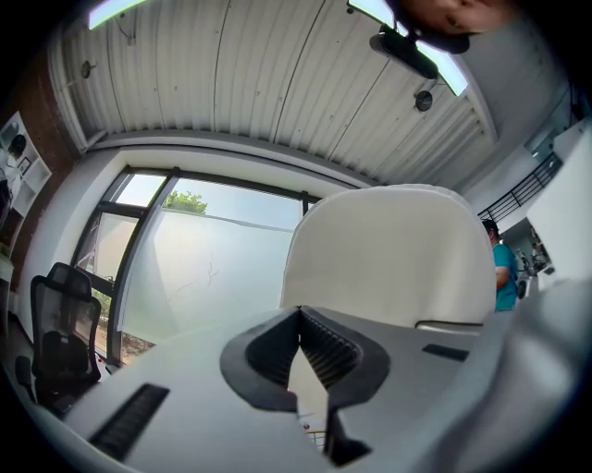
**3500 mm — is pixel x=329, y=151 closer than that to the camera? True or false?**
true

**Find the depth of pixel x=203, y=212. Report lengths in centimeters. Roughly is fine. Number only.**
125

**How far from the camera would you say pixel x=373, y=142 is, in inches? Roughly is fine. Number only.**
53

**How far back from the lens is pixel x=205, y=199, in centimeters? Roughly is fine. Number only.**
132

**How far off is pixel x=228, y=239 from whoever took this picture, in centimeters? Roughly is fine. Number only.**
122

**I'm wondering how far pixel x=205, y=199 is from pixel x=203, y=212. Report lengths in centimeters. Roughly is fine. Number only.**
17

